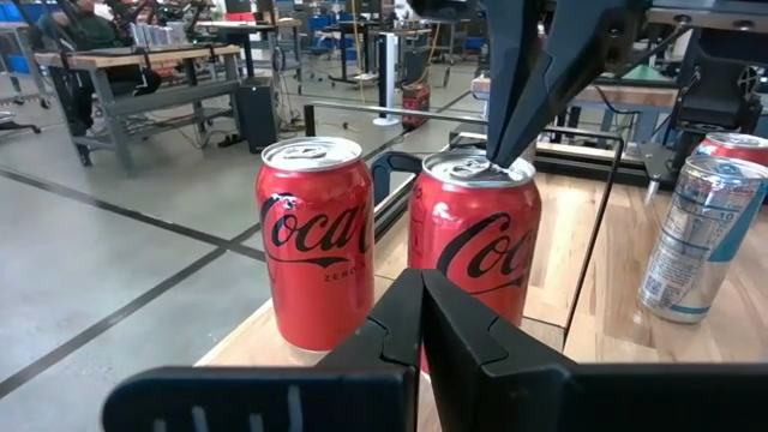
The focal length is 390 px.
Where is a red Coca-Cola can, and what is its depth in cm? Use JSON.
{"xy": [313, 181], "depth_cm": 19.2}
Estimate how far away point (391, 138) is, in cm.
370.7
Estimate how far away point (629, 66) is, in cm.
17.5
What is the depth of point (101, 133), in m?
3.173
